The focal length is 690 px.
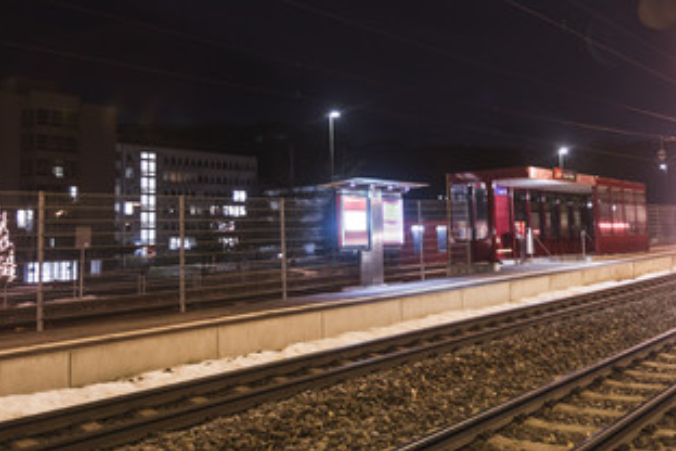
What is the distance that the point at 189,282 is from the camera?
1656 centimetres

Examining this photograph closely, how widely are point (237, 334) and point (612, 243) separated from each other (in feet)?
66.3

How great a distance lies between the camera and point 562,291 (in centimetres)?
1903

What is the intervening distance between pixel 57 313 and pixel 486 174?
12.6 meters

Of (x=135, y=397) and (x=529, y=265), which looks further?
(x=529, y=265)

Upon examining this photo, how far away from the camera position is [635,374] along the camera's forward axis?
336 inches

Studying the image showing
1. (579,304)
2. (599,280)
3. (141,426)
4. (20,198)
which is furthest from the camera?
(599,280)

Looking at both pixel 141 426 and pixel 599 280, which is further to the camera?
pixel 599 280

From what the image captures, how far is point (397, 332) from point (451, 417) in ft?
18.5

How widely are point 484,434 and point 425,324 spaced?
724 cm

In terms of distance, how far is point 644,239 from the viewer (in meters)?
30.1

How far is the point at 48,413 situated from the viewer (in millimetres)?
7556

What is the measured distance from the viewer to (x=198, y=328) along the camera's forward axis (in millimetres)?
10832

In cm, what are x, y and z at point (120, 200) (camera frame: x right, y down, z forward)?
(-322, -41, 1095)

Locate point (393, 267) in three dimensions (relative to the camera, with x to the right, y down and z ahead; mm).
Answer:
(1570, 1140, 19106)

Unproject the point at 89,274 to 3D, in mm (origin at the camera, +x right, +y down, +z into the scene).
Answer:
(-4657, 882, 14111)

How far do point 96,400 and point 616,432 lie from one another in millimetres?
5670

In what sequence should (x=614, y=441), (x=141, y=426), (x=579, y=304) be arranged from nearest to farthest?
(x=614, y=441) < (x=141, y=426) < (x=579, y=304)

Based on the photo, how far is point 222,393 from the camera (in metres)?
8.61

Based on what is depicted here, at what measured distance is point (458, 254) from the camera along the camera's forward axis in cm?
2128

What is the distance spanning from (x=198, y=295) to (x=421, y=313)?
264 inches

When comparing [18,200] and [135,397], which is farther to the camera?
[18,200]

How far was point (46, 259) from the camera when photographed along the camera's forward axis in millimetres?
12631
